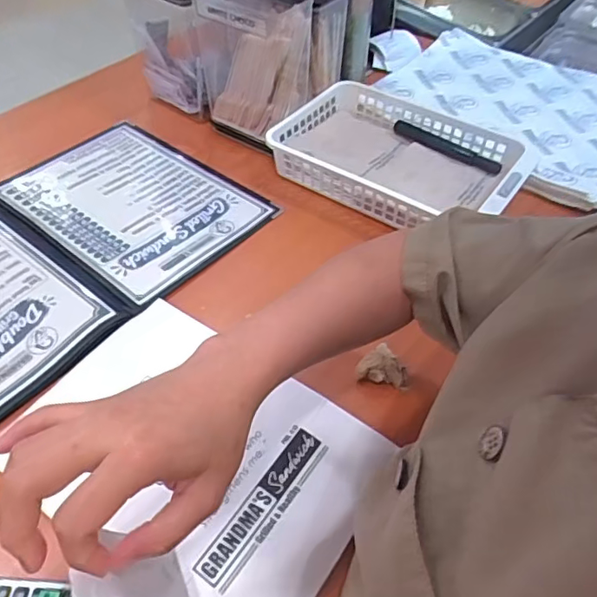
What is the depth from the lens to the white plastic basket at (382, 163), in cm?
69.7
